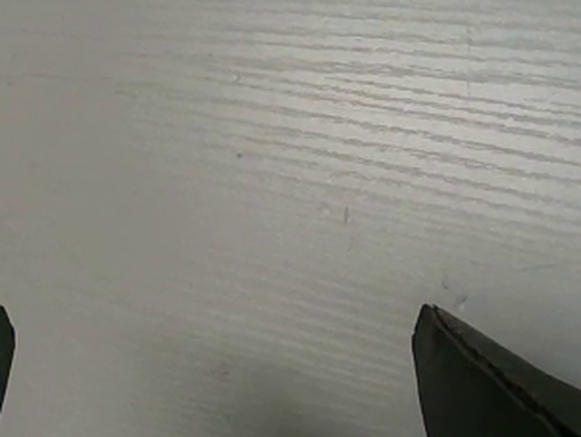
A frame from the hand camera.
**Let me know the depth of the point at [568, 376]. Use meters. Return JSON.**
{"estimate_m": 0.207}

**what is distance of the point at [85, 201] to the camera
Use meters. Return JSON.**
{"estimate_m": 0.246}

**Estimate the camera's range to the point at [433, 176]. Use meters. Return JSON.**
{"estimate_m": 0.217}

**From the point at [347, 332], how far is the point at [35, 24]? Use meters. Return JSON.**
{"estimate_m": 0.146}

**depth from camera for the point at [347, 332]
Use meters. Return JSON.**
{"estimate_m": 0.223}

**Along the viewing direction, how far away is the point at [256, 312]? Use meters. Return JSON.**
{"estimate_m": 0.230}

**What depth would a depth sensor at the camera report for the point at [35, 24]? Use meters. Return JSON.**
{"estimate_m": 0.252}

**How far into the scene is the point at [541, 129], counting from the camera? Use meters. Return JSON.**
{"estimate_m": 0.210}

